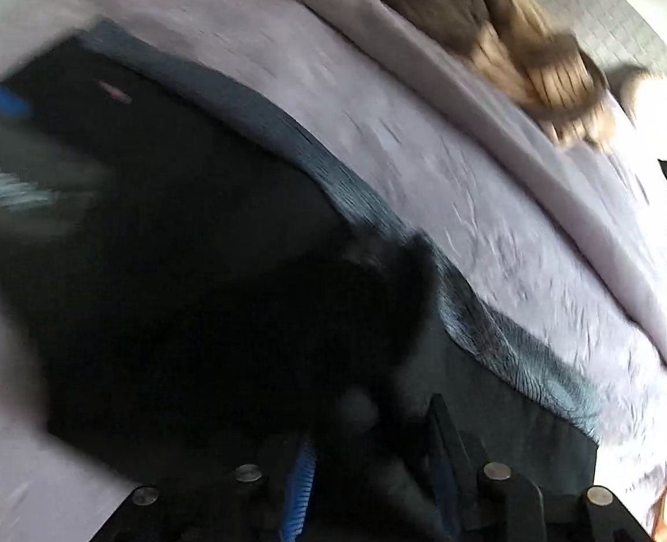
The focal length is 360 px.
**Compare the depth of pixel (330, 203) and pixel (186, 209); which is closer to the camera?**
Pixel (186, 209) sits closer.

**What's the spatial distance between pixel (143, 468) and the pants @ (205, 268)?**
It's about 0.075 m.

